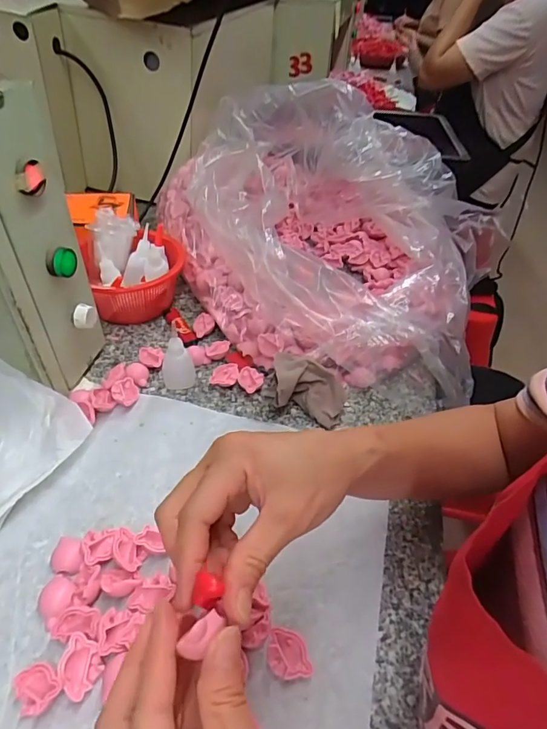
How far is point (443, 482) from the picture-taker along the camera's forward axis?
1.125 feet

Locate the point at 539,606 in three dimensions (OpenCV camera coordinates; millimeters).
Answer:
(123, 112, 214)

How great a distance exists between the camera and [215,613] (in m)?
0.209

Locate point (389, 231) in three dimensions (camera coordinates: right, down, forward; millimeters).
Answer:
(180, -208, 719)

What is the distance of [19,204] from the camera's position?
0.382 metres

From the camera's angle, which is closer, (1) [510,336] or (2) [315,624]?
(2) [315,624]

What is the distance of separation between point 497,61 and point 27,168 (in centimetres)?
122.4

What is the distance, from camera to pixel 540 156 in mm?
1357

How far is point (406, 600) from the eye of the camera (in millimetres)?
369

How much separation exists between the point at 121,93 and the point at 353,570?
2.657 feet

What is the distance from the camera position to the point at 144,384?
1.740 ft

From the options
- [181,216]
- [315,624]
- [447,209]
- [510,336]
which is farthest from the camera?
[510,336]

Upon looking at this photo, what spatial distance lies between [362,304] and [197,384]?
0.210 meters

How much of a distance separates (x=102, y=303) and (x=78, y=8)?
1.506 ft

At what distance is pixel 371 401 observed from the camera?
52.7 centimetres

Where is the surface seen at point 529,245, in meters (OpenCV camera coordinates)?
(0.846, -0.394, 1.530)

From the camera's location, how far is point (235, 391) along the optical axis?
0.528m

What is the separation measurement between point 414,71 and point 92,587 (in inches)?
82.66

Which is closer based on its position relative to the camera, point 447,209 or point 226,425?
point 226,425

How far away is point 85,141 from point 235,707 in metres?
0.802

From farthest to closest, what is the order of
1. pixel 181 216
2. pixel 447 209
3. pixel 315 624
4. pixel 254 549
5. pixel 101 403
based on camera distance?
pixel 447 209
pixel 181 216
pixel 101 403
pixel 315 624
pixel 254 549

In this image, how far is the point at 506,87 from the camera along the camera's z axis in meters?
1.172

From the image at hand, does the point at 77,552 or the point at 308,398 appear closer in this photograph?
the point at 77,552
